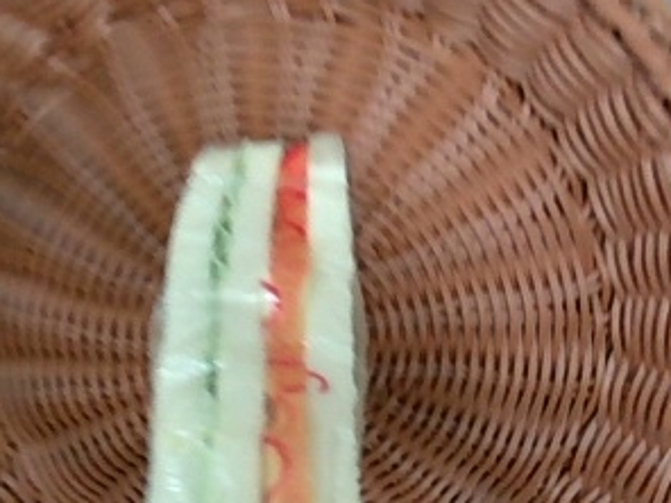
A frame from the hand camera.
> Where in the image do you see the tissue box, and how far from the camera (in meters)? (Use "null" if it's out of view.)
null
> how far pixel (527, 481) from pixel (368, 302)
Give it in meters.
~0.084 m
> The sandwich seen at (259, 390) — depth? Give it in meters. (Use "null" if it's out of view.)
~0.204 m
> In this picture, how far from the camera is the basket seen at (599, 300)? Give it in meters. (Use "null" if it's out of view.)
~0.284 m
